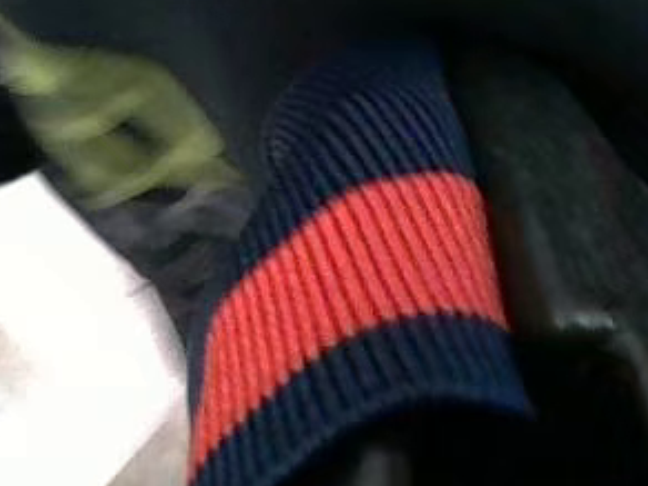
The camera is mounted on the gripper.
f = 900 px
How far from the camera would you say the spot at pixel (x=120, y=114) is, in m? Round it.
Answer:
0.17
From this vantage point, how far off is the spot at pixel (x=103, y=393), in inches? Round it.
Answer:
32
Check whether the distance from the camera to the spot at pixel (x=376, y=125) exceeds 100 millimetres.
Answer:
No
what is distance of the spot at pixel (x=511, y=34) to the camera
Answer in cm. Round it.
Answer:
7
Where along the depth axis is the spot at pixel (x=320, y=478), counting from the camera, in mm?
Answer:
71
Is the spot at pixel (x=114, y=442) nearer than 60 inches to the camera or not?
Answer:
Yes
